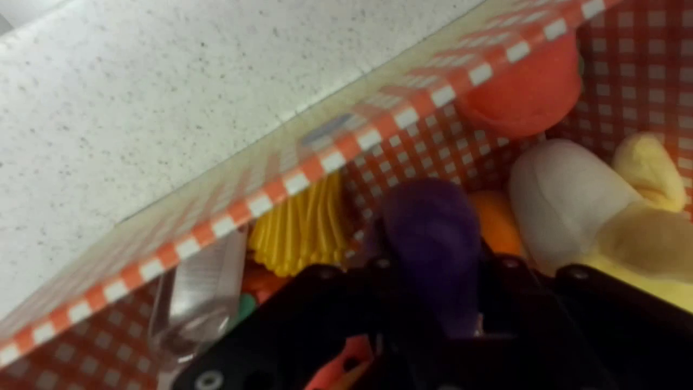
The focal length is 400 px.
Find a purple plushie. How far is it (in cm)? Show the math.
Location: (426, 212)
Edge pixels: (409, 181), (476, 320)
Apparent span = sqrt((476 - 409)**2 + (320 - 181)**2) = 154 px
Real span ~ 5.5 cm
Depth = focal length * real span / apparent span = 400 * 5.5 / 154 = 14.3 cm
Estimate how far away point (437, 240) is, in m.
0.13
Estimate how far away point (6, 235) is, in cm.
17.8
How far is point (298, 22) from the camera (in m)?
0.17
